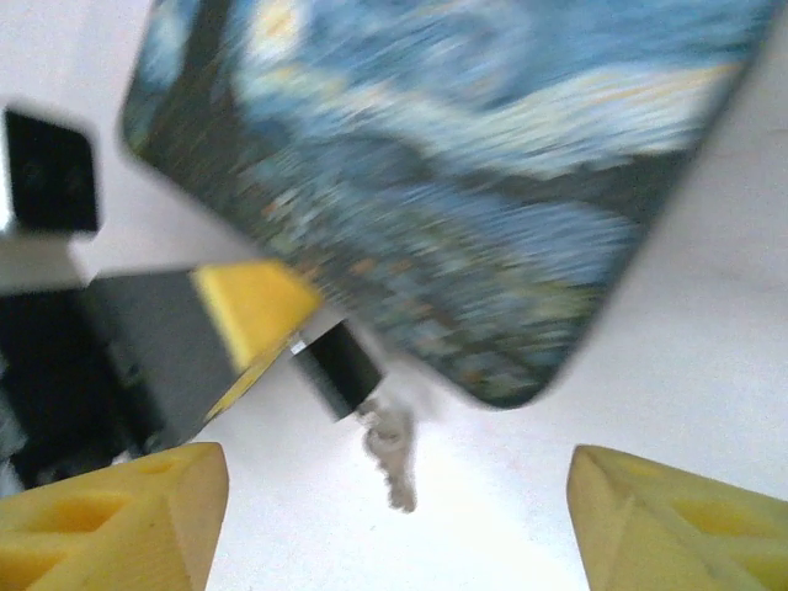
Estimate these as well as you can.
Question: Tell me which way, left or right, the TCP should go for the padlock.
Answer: left

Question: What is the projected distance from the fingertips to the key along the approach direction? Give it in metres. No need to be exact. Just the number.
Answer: 0.08

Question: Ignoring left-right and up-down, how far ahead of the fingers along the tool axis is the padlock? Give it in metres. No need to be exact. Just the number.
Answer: 0.07

